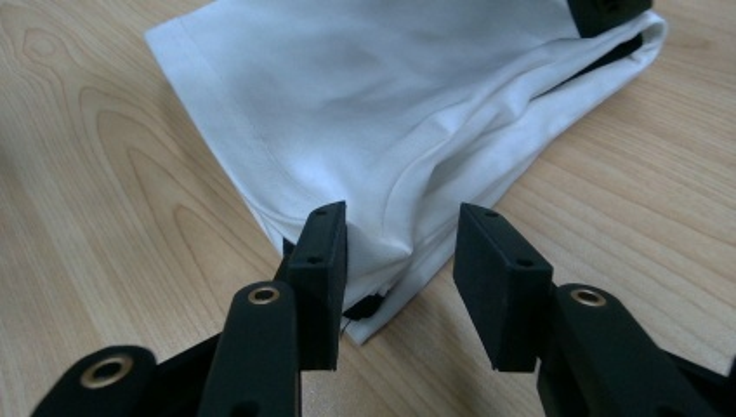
distance from camera to the crumpled white cotton cloth at (391,112):
7 inches
depth of pixel (223,63):
8 inches
depth difference (pixel (521,132) farther than pixel (698,379)):
3 inches
pixel (722,228) distance to camera:
5 inches
